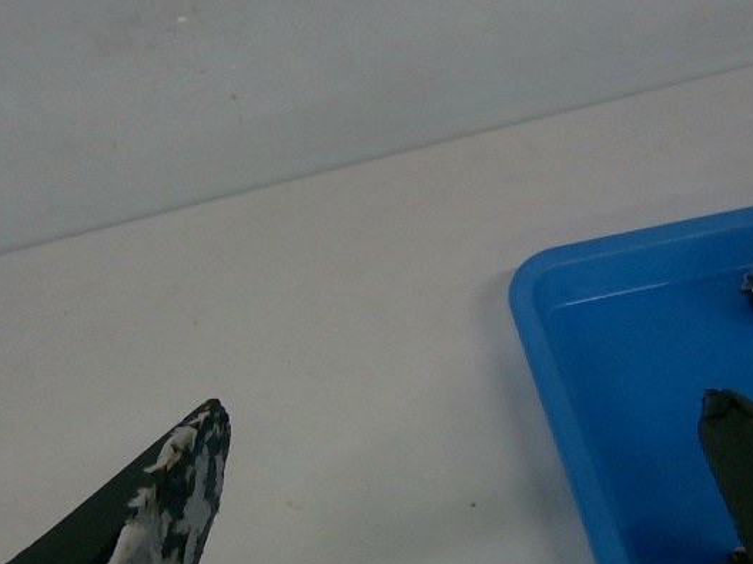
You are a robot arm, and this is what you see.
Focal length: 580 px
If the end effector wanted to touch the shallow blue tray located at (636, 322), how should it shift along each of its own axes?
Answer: Right: 118 mm, down: 118 mm and forward: 204 mm.
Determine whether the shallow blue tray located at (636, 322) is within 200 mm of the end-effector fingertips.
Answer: No.
